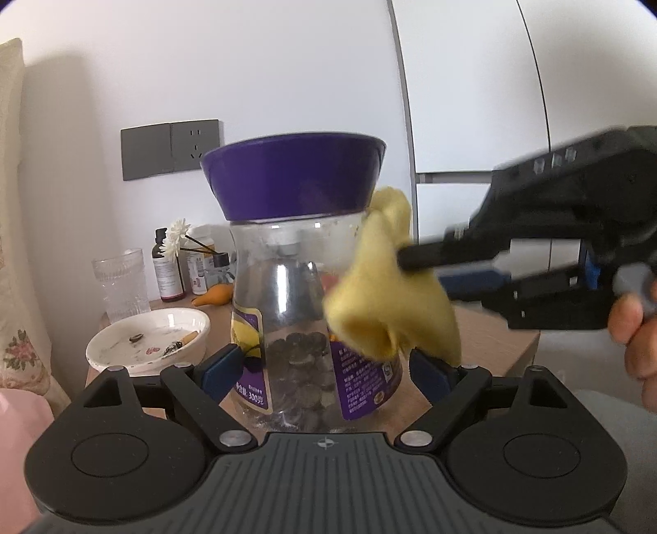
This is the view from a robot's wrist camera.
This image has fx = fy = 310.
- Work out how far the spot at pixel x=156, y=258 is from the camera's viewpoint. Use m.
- Estimated at 0.415 m.
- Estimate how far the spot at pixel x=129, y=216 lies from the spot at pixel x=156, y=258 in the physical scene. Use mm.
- Best guess: 83 mm.
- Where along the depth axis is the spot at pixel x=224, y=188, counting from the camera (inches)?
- Somewhere near 5.2 in.
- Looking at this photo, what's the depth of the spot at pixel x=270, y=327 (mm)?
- I'd say 143 mm.
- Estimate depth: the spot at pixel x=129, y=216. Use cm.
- Its depth is about 40.4 cm.
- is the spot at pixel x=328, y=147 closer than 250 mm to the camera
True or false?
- True.
